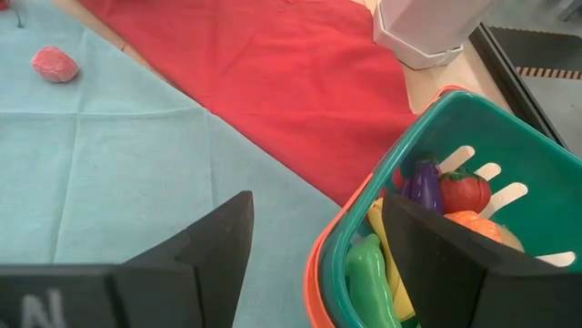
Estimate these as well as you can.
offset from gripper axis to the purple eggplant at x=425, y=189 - 0.107 metres to the right and 0.057 metres down
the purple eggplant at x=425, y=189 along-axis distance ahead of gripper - 0.136 metres
